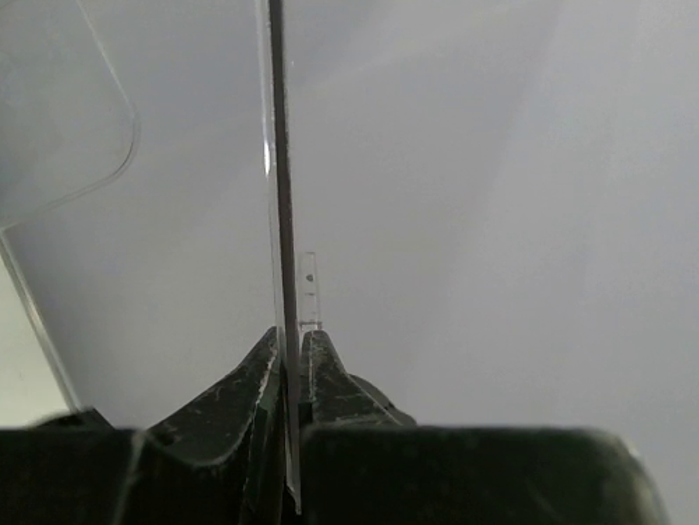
For this image, determine the depth of the spot at pixel <77, 165>.
Answer:
About 0.685 metres
Guess how far the spot at pixel <298, 111> is from the lens.
Answer:
About 0.670 metres
need distance the spot at pixel <618, 270> to the spot at pixel <257, 333>
Answer:
About 0.447 metres
How far back from the lens is the spot at pixel <614, 328>?
Answer:
About 0.677 metres
Estimate depth: the spot at pixel <618, 270>.
Answer:
About 0.671 metres
How far into the scene is the spot at pixel <141, 293>, counting from the camera?
Answer:
About 0.699 metres
